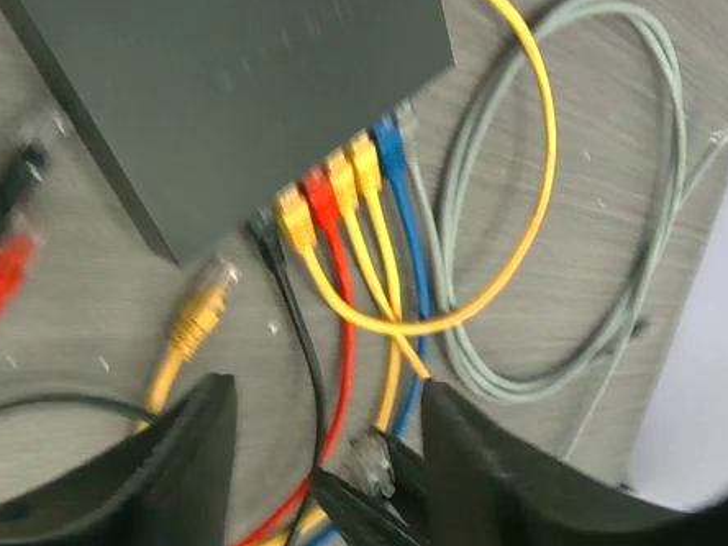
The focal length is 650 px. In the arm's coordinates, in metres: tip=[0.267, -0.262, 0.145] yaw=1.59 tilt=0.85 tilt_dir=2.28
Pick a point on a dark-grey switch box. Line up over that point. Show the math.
Dark-grey switch box: at (215, 51)
Where the gripper would land: (100, 265)
Error right in the picture ≈ 0.038 m
Error up in the picture ≈ 0.074 m
Picture right, in the arm's axes = (cos(yaw), sin(yaw)) = (cos(1.59), sin(1.59)) = (-0.019, 1.000)
Picture up, in the arm's axes = (-sin(yaw), cos(yaw)) = (-1.000, -0.019)
Move = error right × picture right + error up × picture up = 0.038 × (-0.019, 1.000) + 0.074 × (-1.000, -0.019) = (-0.075, 0.037) m
Goal = tip + move = (0.267, -0.262) + (-0.075, 0.037) = (0.192, -0.225) m
Length of the move = √((-0.075)² + 0.037²) = 0.084 m
Lined up before moving (within 0.02 m)? 0.084 ≥ 0.02, so no
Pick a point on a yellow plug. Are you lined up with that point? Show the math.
Yellow plug: at (292, 207)
Where the gripper would land: (100, 265)
Error right in the picture ≈ 0.076 m
Error up in the picture ≈ 0.015 m
Picture right, in the arm's axes = (cos(yaw), sin(yaw)) = (cos(1.59), sin(1.59)) = (-0.019, 1.000)
Picture up, in the arm's axes = (-sin(yaw), cos(yaw)) = (-1.000, -0.019)
Move = error right × picture right + error up × picture up = 0.076 × (-0.019, 1.000) + 0.015 × (-1.000, -0.019) = (-0.016, 0.076) m
Goal = tip + move = (0.267, -0.262) + (-0.016, 0.076) = (0.251, -0.186) m
Length of the move = √((-0.016)² + 0.076²) = 0.078 m
Lined up (within 0.02 m)? 0.078 ≥ 0.02, so no
